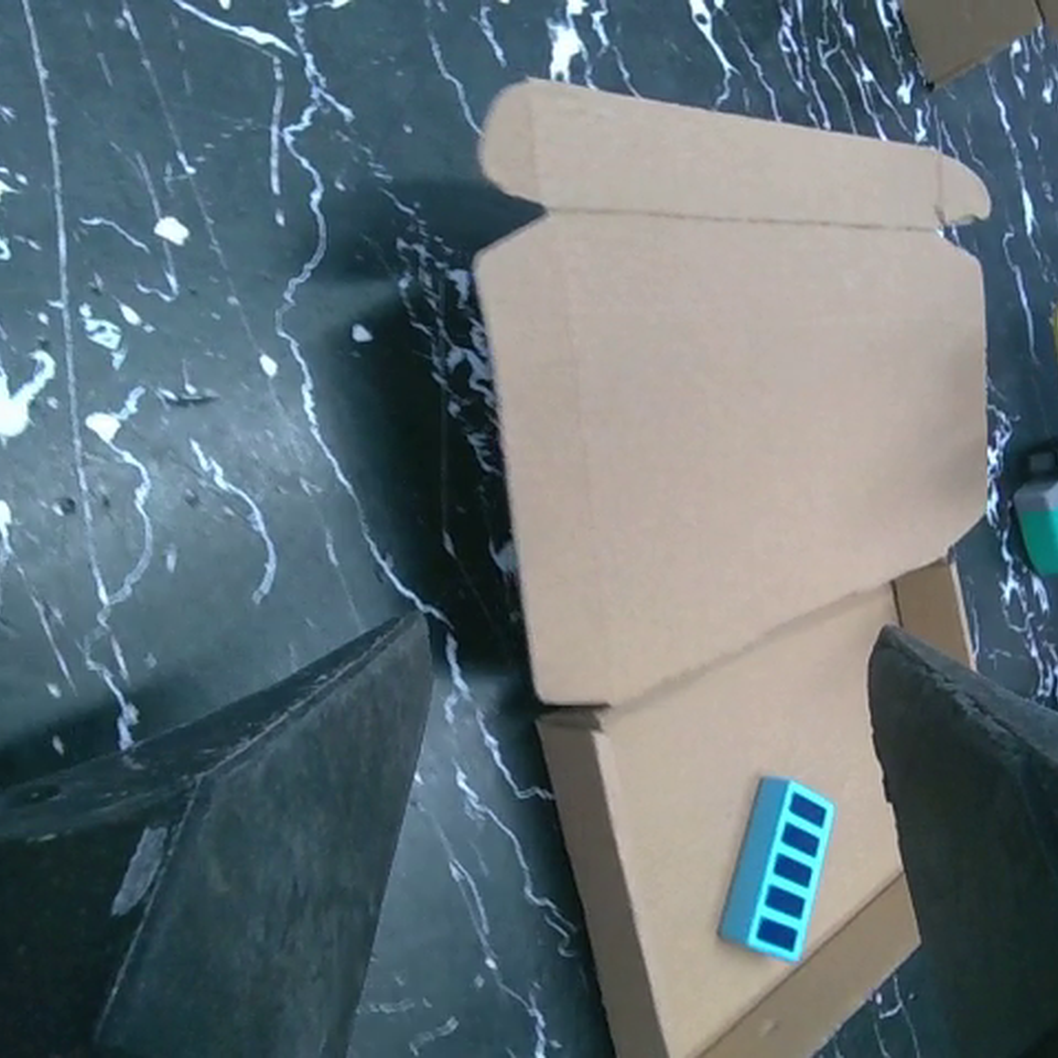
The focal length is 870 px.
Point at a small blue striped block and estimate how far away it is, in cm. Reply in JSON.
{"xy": [765, 920], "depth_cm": 29.5}
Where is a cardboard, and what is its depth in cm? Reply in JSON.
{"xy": [957, 34], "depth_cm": 43.0}
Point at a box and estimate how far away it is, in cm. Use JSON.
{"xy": [737, 314], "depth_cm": 25.9}
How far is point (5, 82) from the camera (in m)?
0.180
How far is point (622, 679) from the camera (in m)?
0.236
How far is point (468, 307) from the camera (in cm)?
25.3
